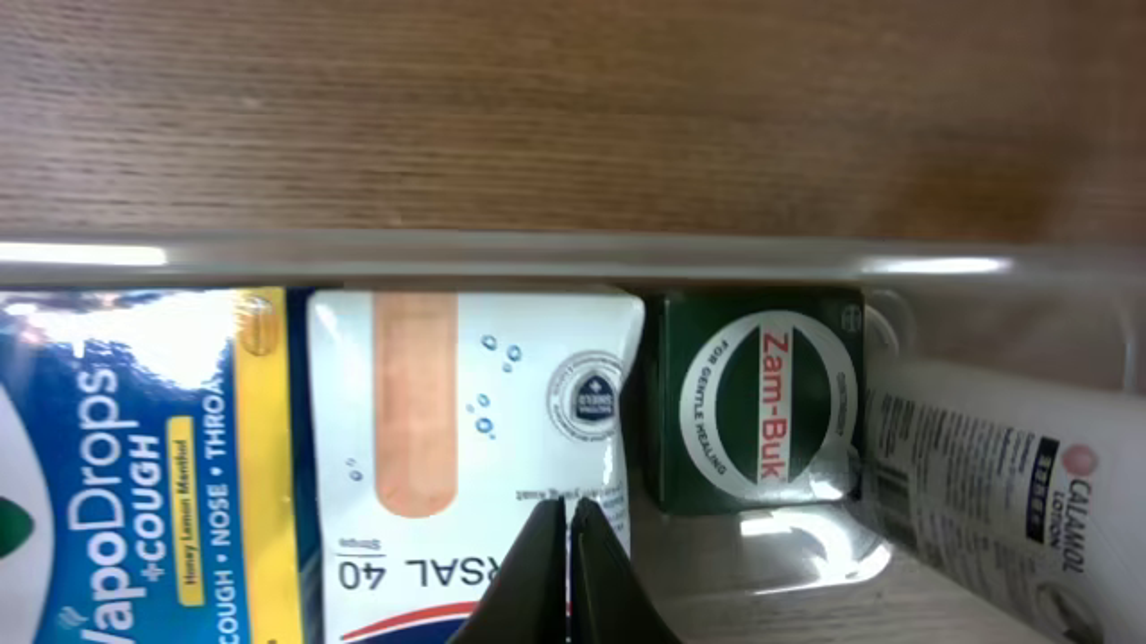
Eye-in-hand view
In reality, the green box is 2.5 inches wide.
